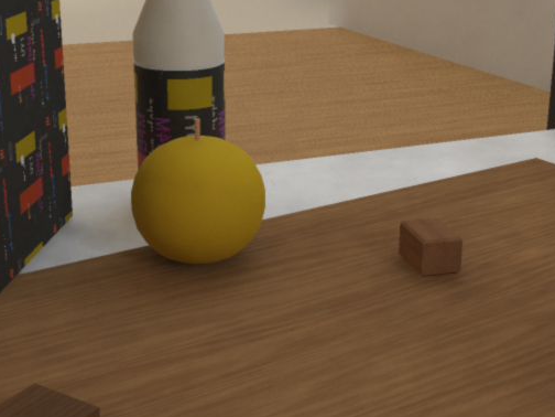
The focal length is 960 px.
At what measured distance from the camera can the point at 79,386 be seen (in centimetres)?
36.0

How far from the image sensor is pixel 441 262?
0.45 meters

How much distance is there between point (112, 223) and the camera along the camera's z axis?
1.708 ft

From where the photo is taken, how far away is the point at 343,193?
569mm

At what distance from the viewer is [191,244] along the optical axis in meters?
0.44

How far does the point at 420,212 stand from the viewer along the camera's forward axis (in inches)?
21.16

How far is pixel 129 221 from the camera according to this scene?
524 millimetres

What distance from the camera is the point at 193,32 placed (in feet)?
1.64
